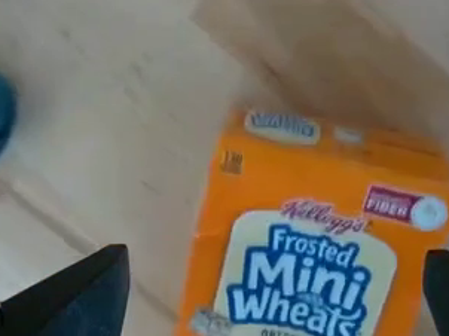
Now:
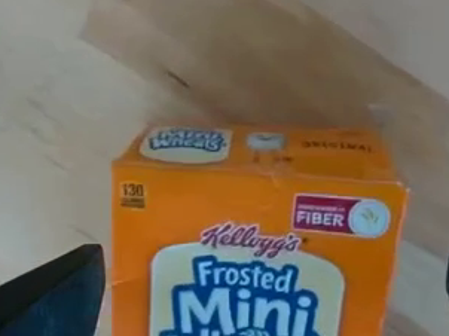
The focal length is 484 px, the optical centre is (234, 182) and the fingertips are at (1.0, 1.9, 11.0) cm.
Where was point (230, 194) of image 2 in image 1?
[314, 175]
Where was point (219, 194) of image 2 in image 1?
[305, 173]
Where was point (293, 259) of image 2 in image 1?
[357, 238]
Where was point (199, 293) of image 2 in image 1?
[270, 256]
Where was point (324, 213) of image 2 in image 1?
[392, 203]
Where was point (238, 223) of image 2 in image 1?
[316, 201]
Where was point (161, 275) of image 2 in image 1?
[239, 235]
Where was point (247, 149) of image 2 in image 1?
[334, 139]
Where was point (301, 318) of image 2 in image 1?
[353, 290]
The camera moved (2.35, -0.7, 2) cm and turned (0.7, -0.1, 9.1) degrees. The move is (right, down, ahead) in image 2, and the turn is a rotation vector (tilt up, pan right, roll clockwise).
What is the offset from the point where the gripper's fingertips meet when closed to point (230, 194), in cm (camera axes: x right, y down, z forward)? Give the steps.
Same point in image 1: (314, 175)
Lens distortion: small
Corrected for the turn = (314, 175) rotated by (-0.7, 0.1, -9.1) degrees = (313, 168)
Parallax in x = 313 - 230 = 83 px
Pixels from centre = 313 - 234 = 79 px
Depth = (focal length * move right - pixels from centre * move ahead) / parallax = (484 * 2.35 - 79 * 2) / 83 = (1137.4 - 158) / 83 = 979.4 / 83 = 11.8 cm
Right of the camera = (x - centre x) * depth / focal length = (230 - 234) * 11.8 / 484 = -0.1 cm
Down from the camera = (y - centre y) * depth / focal length = (194 - 182) * 11.8 / 484 = 0.3 cm
From the fingertips = (right, down, depth) - fingertips = (-0.1, 0.3, 11.8) - (1.0, 1.9, 11.0) = (-1.1, -1.6, 0.8) cm
Between the fingers? maybe
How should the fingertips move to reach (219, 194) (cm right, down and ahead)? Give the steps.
Same point in image 1: (305, 173)
Lens distortion: small
Corrected for the turn = (305, 173) rotated by (-0.7, 0.1, -9.1) degrees = (304, 168)
Parallax in x = 304 - 219 = 85 px
Pixels from centre = 304 - 234 = 70 px
Depth = (focal length * move right - pixels from centre * move ahead) / parallax = (484 * 2.35 - 70 * 2) / 85 = (1137.4 - 140) / 85 = 997.4 / 85 = 11.7 cm
Right of the camera = (x - centre x) * depth / focal length = (219 - 234) * 11.7 / 484 = -0.4 cm
Down from the camera = (y - centre y) * depth / focal length = (194 - 182) * 11.7 / 484 = 0.3 cm
From the fingertips = (right, down, depth) - fingertips = (-0.4, 0.3, 11.7) - (1.0, 1.9, 11.0) = (-1.4, -1.6, 0.7) cm
Between the fingers? maybe
